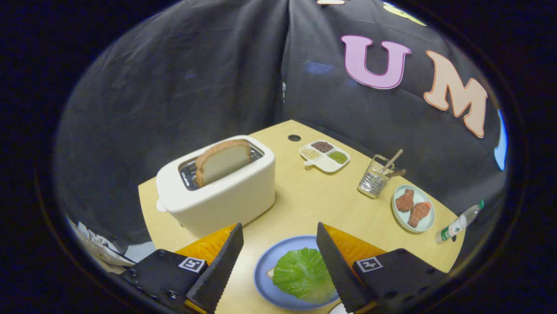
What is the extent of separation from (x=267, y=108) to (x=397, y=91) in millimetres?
683

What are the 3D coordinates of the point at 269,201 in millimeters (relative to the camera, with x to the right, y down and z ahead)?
(-21, 110, 325)

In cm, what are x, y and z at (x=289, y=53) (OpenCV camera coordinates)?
(4.9, -64.7, 65.9)

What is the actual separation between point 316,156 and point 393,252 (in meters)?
0.47

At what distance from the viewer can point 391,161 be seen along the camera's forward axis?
0.37m

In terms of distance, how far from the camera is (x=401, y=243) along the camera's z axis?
0.809ft

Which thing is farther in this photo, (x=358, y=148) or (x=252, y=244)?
(x=358, y=148)

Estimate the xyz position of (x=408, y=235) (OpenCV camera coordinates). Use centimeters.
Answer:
(36.4, 24.5, 26.1)

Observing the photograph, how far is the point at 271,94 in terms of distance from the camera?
818mm

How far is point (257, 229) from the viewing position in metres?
0.30

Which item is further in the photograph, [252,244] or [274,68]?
[274,68]

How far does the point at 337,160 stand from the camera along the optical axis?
51.0 centimetres

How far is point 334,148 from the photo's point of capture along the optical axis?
1.826ft

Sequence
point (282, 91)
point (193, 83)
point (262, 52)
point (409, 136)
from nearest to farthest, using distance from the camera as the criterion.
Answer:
point (409, 136)
point (193, 83)
point (262, 52)
point (282, 91)

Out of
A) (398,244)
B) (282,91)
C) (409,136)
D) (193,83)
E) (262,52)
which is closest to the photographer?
(398,244)

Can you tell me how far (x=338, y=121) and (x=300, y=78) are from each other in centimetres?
32.0

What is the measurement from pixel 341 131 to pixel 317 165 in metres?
0.34

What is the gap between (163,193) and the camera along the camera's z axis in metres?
0.18

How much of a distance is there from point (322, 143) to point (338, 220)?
34.5 cm

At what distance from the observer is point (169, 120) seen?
0.56 meters

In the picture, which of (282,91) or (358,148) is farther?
(282,91)

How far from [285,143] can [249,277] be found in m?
0.52

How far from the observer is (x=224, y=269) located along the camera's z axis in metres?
0.07
